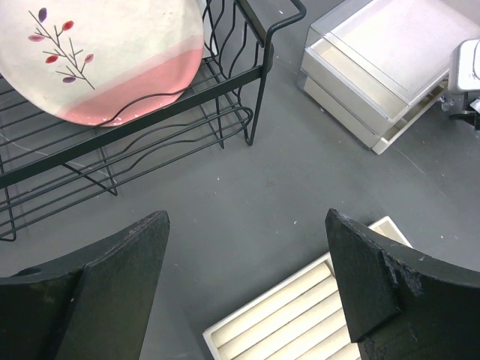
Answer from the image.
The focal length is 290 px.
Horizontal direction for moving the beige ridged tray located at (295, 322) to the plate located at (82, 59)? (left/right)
Left.

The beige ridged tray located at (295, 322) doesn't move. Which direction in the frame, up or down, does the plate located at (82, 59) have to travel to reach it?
Down.

